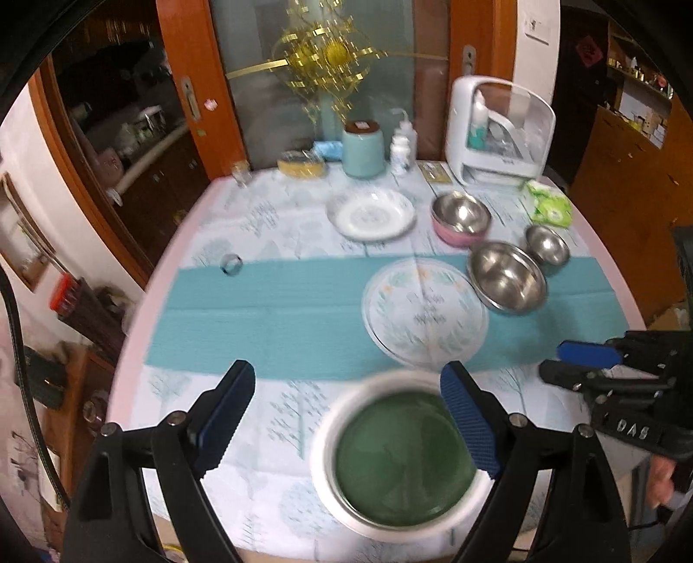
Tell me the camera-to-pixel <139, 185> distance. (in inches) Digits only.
41.2
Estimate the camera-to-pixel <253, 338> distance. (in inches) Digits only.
15.4
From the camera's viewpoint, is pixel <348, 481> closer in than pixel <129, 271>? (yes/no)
yes
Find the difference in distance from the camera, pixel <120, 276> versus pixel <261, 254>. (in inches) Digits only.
21.8
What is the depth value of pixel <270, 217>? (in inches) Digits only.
22.4
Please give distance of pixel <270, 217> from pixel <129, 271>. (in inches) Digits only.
41.8
